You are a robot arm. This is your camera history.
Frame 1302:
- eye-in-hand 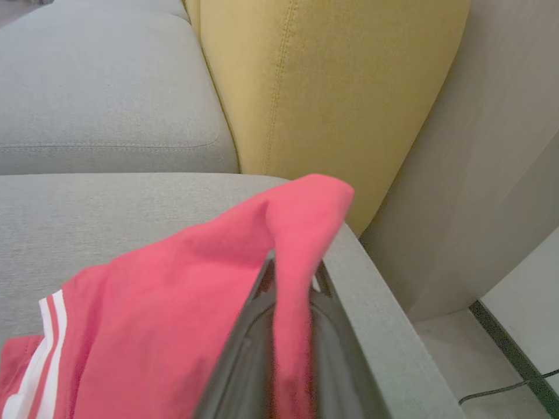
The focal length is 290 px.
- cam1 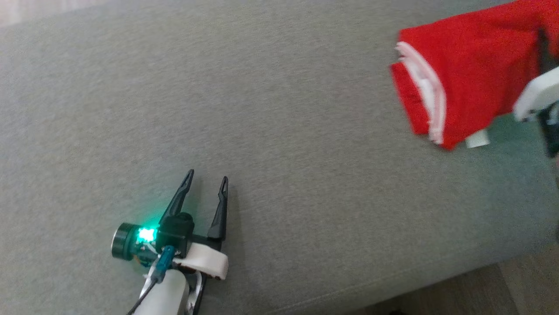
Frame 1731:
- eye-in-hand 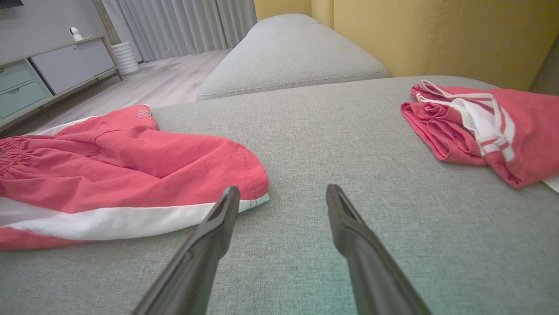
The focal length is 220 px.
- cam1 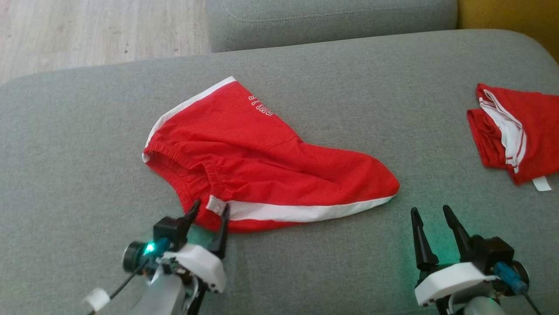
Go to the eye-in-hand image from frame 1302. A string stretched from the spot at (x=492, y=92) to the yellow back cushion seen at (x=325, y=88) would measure 24.4 cm.
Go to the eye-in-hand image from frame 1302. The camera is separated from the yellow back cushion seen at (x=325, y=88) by 41.3 cm.
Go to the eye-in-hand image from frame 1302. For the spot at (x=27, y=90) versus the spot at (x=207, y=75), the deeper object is the spot at (x=207, y=75).
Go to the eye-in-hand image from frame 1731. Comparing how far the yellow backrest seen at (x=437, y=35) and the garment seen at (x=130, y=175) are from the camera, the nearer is the garment.
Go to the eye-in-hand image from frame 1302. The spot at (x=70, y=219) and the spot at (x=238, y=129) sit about 35.1 cm from each other.
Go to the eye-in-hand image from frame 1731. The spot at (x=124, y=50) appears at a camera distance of 261.5 cm.
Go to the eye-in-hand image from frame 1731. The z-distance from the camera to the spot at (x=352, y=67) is 55.6 cm.
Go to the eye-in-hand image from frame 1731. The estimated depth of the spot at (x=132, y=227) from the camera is 15.9 cm.
